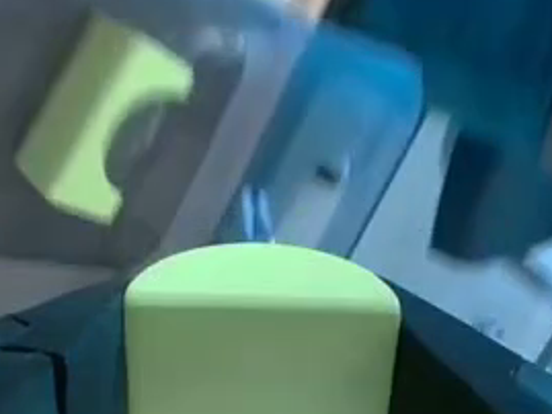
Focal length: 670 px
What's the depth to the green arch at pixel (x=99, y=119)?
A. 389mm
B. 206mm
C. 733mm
B
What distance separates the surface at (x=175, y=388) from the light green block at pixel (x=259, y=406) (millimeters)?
12mm
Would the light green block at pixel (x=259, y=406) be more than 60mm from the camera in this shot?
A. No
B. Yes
B
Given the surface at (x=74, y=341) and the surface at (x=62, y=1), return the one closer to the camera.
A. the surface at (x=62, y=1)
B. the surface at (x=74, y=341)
B
